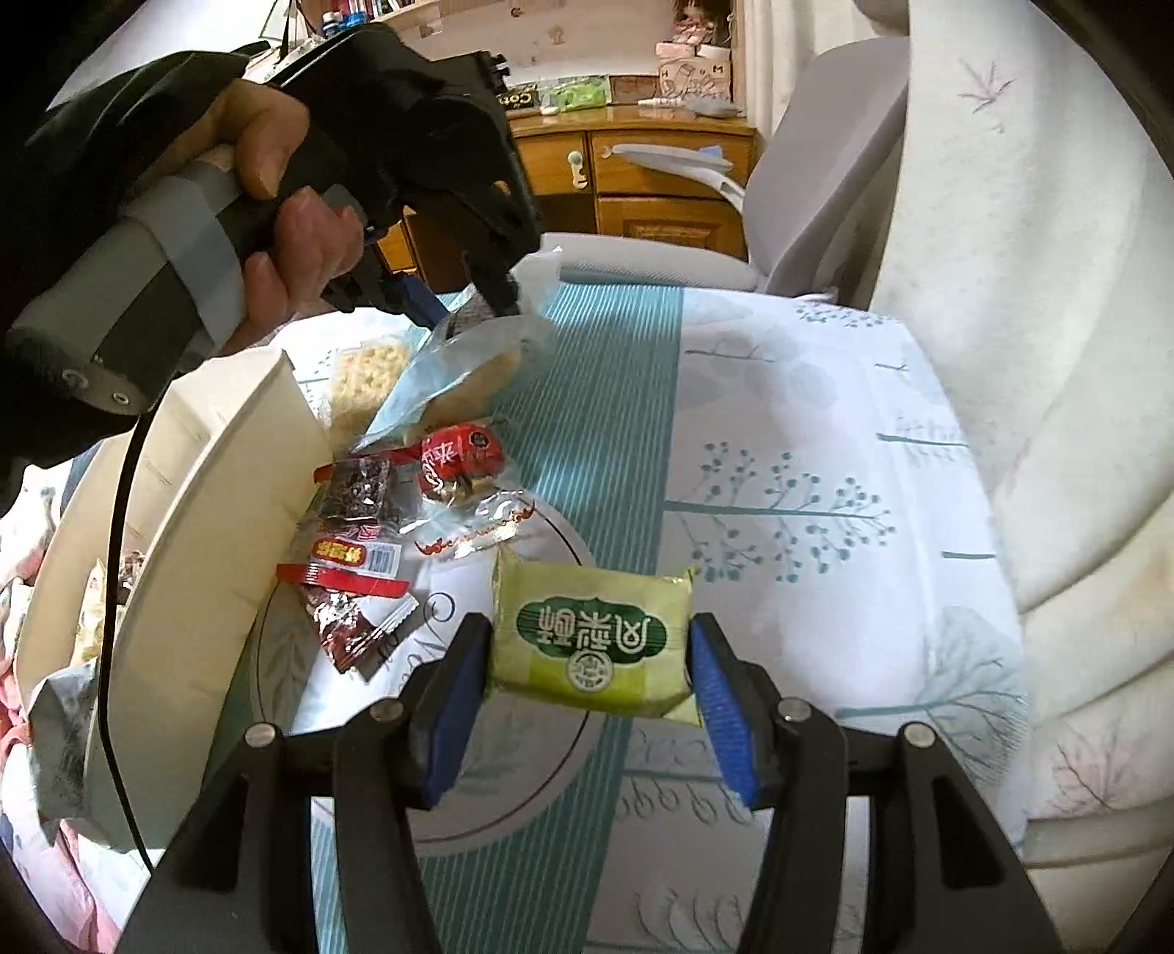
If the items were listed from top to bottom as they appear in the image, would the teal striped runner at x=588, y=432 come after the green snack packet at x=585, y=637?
no
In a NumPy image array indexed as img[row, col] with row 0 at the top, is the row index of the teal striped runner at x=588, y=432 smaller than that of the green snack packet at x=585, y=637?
yes
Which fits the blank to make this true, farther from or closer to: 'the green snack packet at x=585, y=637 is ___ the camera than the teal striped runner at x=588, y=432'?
closer to
